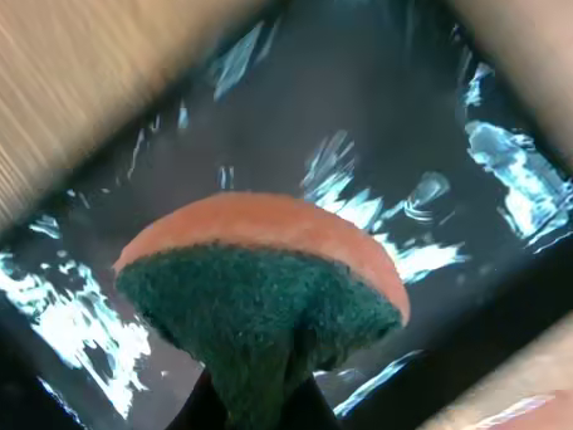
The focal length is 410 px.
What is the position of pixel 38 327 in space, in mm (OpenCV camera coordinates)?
(-129, 59, 202)

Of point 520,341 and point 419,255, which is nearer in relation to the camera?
point 520,341

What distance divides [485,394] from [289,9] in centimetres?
22.8

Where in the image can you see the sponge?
(260,289)

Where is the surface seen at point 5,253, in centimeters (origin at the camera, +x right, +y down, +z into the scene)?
(-14.4, 2.0, 19.7)

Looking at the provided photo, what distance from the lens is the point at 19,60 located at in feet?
0.62

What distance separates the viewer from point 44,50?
7.47 inches

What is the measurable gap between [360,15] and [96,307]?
0.637 ft

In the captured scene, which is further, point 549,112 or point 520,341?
point 549,112

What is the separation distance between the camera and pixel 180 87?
19.6cm

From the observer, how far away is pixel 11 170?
196mm

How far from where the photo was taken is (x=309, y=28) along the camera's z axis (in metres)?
0.19

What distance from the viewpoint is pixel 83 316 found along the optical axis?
20.4cm

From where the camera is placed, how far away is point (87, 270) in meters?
0.20

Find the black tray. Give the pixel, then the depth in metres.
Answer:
(480, 165), 0.211 metres

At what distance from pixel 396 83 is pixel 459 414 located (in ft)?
0.60

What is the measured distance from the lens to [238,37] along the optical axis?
0.20m

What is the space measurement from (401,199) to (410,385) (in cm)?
9.3

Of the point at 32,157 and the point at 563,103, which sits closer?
the point at 32,157
